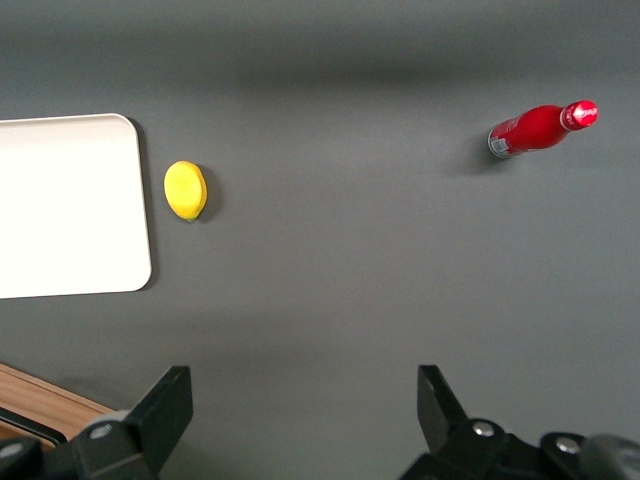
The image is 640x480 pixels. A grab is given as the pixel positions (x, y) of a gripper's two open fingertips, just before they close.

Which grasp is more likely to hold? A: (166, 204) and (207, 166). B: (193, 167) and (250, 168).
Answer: A

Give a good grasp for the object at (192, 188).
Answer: [[161, 196], [220, 190]]

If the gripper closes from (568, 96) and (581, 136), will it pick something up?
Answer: Yes

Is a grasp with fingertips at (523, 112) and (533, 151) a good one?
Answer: No

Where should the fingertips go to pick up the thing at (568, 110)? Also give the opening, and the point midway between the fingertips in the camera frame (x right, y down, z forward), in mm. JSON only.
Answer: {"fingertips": [[559, 150], [560, 88]], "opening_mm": 69, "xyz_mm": [266, -136, 431]}

